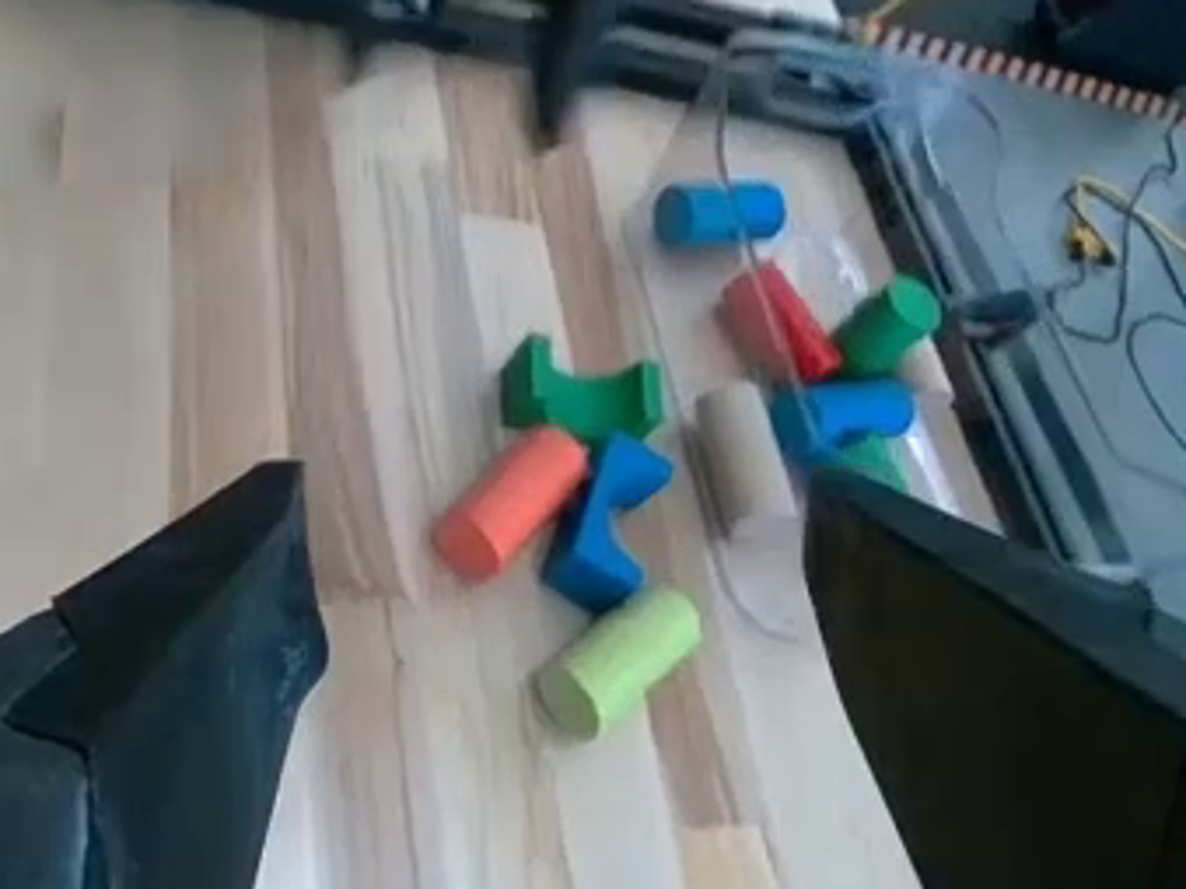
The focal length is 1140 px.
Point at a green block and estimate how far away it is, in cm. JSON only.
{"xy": [606, 404], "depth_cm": 47.2}
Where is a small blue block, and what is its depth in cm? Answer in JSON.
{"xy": [593, 572], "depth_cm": 41.7}
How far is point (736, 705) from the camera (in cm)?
44.0
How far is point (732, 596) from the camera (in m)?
0.469
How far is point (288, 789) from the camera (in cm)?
35.6
